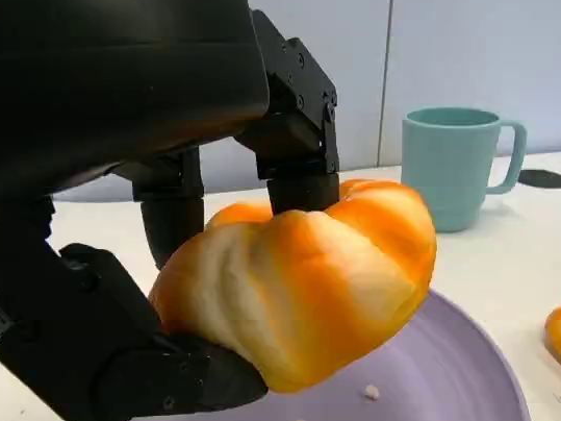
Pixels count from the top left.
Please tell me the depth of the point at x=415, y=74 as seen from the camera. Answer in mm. ~471 mm.
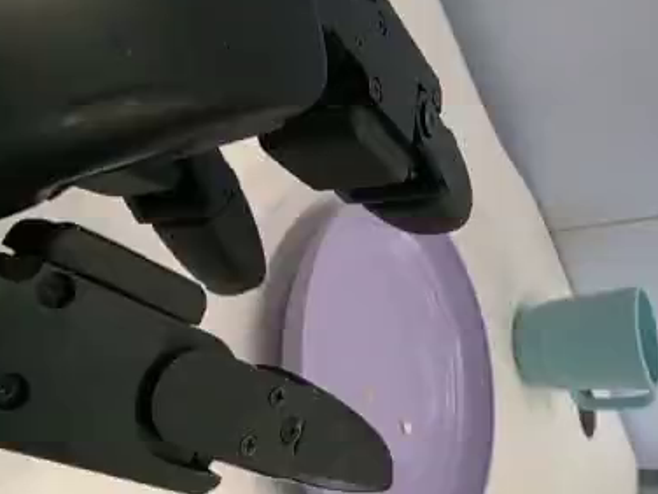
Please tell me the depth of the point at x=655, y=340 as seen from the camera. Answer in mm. ~535 mm.
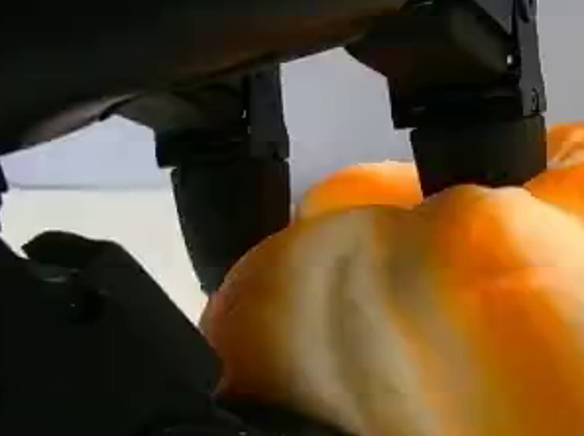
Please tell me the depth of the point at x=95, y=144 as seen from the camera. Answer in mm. ~526 mm.
